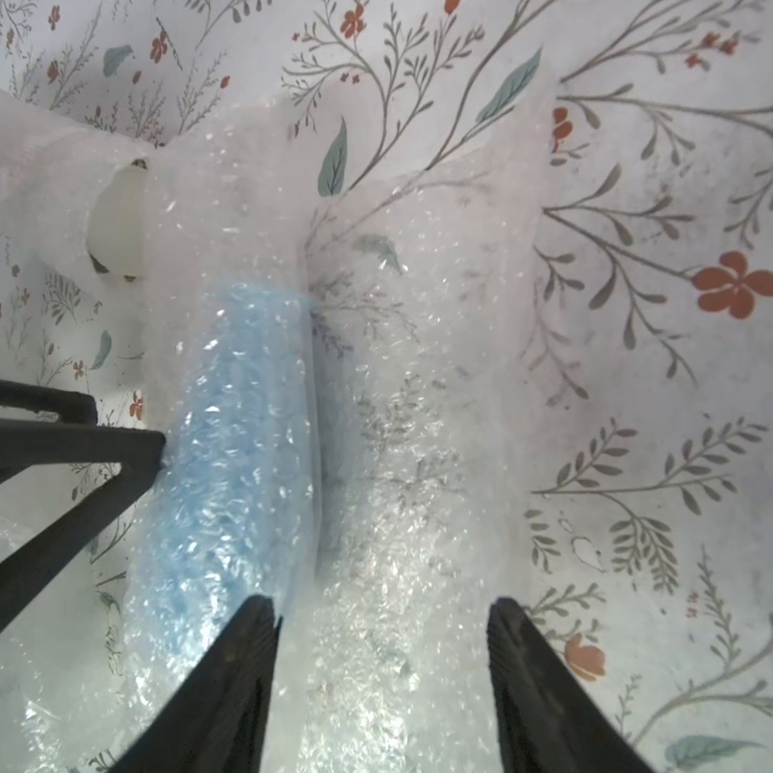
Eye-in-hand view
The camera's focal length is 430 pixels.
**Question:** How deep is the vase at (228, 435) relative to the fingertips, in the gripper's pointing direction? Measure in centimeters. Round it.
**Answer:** 6 cm

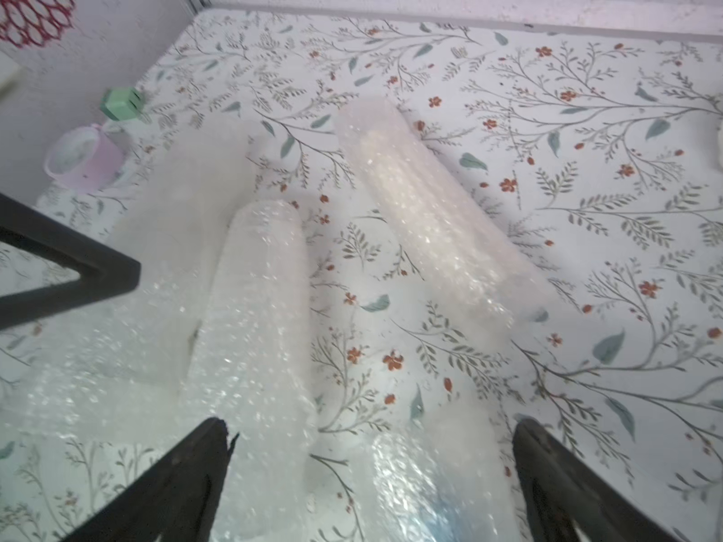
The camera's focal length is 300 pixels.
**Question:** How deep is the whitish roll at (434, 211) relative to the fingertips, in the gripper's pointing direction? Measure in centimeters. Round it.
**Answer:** 18 cm

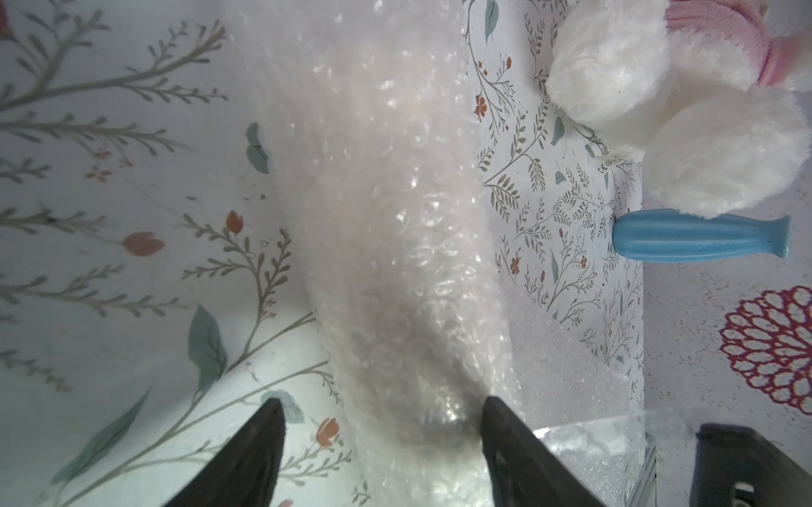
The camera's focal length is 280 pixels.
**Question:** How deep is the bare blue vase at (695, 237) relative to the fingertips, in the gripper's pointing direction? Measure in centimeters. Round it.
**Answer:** 21 cm

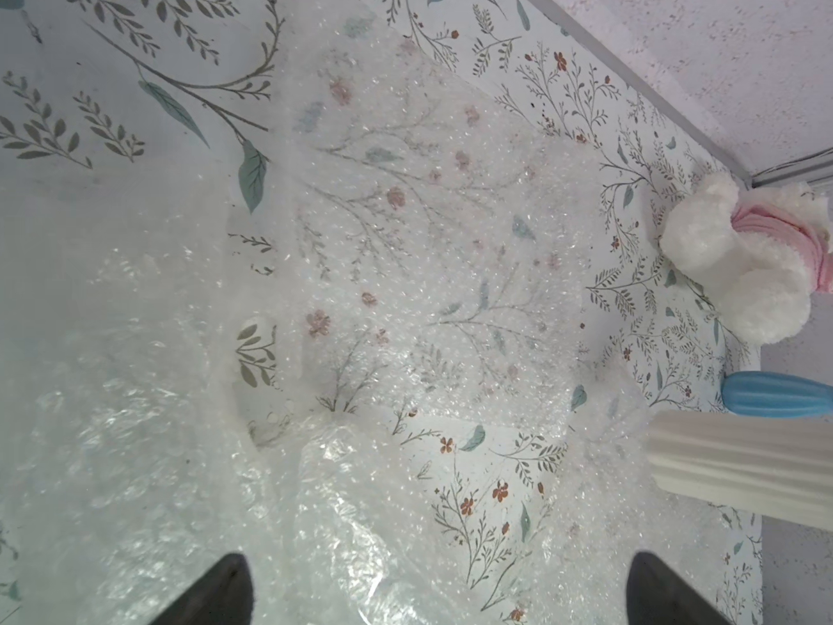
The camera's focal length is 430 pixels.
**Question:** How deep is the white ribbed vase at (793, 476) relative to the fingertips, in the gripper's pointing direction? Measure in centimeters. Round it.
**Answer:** 13 cm

